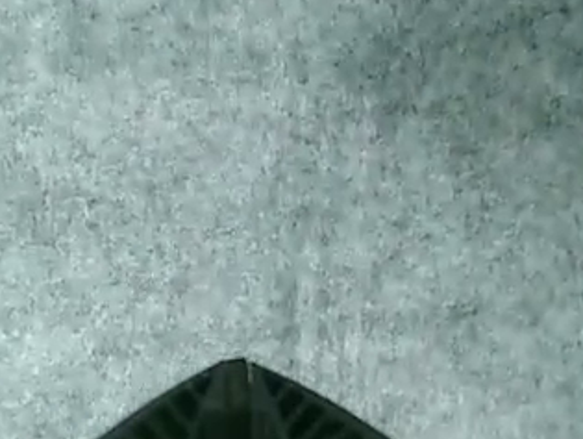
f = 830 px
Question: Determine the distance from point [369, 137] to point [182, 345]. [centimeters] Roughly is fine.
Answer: 7 centimeters

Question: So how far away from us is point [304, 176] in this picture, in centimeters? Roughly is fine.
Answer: 20 centimeters

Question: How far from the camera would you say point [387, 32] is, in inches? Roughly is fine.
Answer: 8 inches

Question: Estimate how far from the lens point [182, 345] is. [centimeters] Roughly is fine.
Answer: 21 centimeters

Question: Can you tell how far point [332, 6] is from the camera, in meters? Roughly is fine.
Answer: 0.20 meters

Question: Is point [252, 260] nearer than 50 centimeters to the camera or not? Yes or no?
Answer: yes

